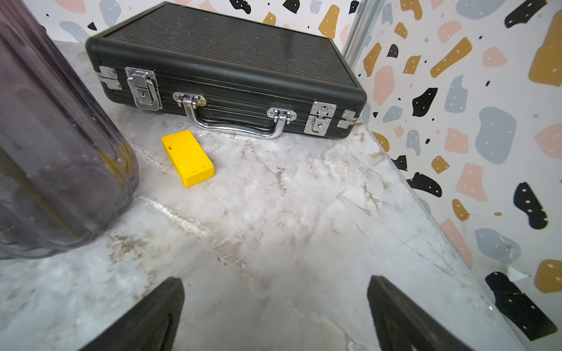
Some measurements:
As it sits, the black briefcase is 7 centimetres tall.
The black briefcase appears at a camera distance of 20 centimetres.
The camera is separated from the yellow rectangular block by 19 centimetres.
